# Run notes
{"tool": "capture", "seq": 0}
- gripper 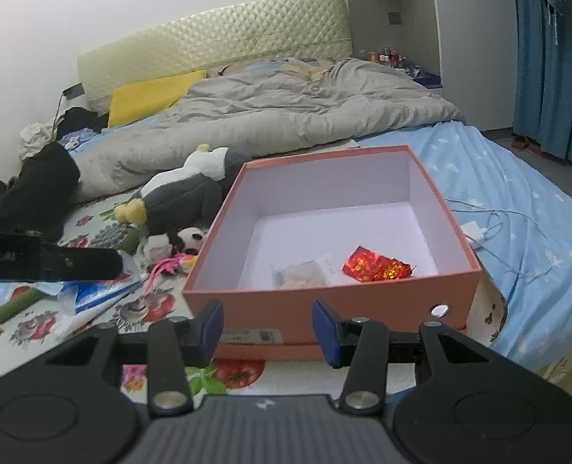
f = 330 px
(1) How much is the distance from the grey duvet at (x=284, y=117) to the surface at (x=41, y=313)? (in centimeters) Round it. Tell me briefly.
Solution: Looks like 76 centimetres.
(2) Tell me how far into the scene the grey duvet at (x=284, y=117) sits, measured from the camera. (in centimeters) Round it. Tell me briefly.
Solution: 86 centimetres from the camera.
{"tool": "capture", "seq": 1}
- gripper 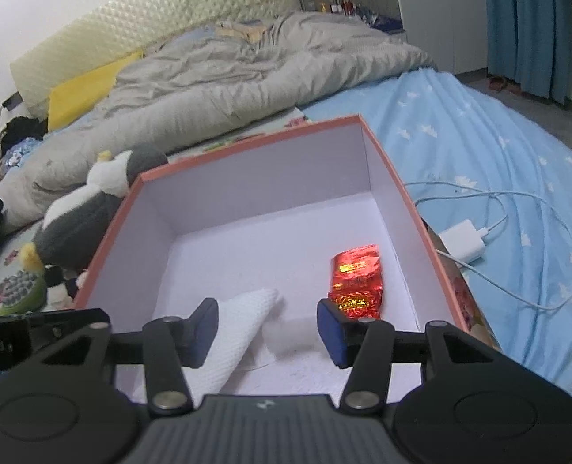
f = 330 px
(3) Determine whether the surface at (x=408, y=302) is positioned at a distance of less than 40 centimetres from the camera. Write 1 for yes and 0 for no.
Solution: 1
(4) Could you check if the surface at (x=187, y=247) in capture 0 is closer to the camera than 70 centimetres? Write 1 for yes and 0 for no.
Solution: 1
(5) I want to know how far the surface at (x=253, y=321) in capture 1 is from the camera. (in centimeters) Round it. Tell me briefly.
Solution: Looks like 31 centimetres.
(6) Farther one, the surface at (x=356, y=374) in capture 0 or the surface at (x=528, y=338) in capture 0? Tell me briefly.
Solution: The surface at (x=528, y=338) in capture 0 is the farther one.
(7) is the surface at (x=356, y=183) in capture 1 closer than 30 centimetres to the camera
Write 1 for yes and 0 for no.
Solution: 0
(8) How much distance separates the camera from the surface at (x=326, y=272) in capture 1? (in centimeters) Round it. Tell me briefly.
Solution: About 36 centimetres from the camera.
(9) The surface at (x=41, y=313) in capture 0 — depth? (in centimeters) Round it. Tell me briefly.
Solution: Roughly 50 centimetres.
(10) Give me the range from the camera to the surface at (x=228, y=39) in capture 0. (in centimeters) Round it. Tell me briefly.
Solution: 178 centimetres from the camera.
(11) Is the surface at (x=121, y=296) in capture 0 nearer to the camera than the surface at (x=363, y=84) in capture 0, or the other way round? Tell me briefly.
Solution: The surface at (x=121, y=296) in capture 0.
